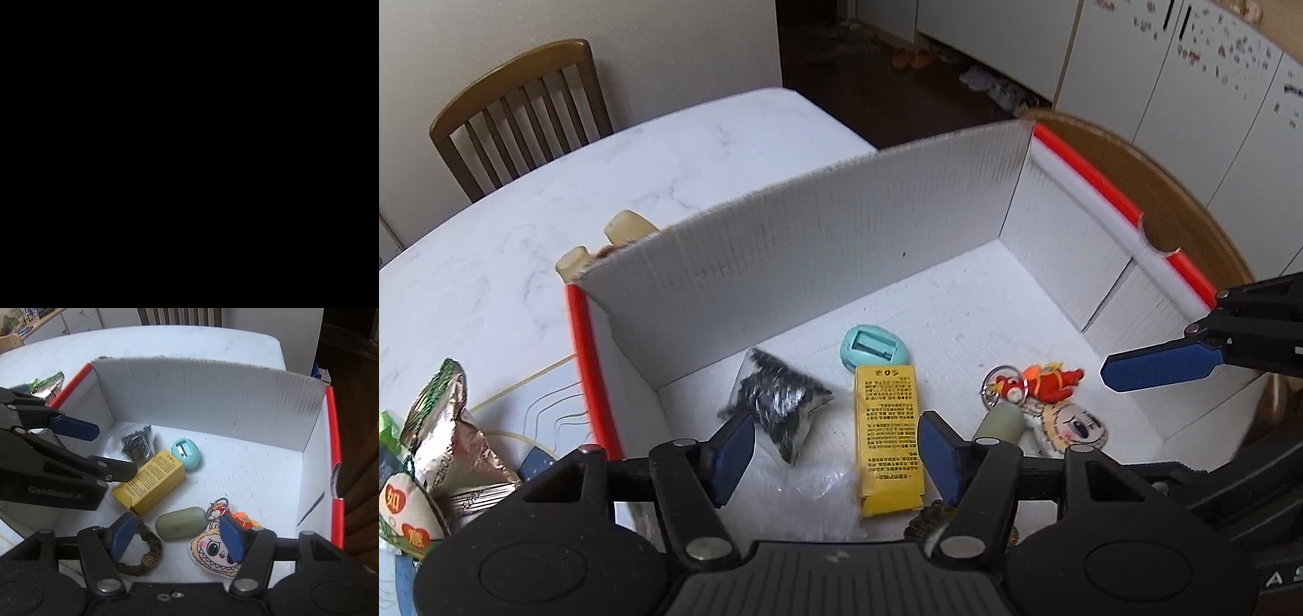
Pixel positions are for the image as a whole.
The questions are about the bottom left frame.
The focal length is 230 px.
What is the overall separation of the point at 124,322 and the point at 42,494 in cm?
142.7

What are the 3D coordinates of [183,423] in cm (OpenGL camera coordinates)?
(-0.7, 5.1, -29.9)

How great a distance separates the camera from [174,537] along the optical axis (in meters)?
0.22

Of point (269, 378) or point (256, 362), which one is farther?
point (256, 362)

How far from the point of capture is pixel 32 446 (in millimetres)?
117

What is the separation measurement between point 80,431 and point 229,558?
7.04 inches

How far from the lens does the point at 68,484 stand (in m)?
0.11

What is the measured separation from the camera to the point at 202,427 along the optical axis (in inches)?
11.66

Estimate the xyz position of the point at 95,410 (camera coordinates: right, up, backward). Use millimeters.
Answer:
(-124, 68, -284)

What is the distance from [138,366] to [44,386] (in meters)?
0.23

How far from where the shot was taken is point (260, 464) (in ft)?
0.87

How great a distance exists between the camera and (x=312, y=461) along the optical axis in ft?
0.70

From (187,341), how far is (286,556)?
0.48 m

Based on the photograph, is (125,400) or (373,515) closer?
(125,400)

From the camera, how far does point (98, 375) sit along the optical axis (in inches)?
10.56

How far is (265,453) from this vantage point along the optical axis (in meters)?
0.27

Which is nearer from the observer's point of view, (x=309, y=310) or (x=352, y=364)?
(x=309, y=310)
